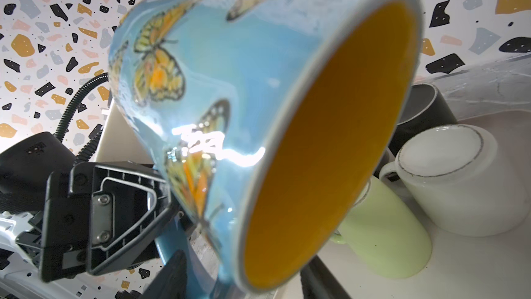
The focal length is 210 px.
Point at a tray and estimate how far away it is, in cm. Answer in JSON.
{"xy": [479, 285], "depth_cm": 18.9}
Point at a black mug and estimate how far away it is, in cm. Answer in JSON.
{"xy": [428, 113], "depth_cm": 24.5}
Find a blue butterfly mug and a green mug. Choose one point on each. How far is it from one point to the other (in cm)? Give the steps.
Blue butterfly mug: pixel (260, 81), depth ~ 3.8 cm
Green mug: pixel (381, 229), depth ~ 21.5 cm
Gap in the image plane ~ 16.8 cm
Depth gap = 21.5 - 3.8 = 17.7 cm
Straight-line distance = sqrt(gap in the image plane**2 + depth gap**2) = sqrt(16.8**2 + 17.7**2) = 24.4 cm
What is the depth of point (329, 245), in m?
0.329
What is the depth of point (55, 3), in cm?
66.8
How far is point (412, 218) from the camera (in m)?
0.227
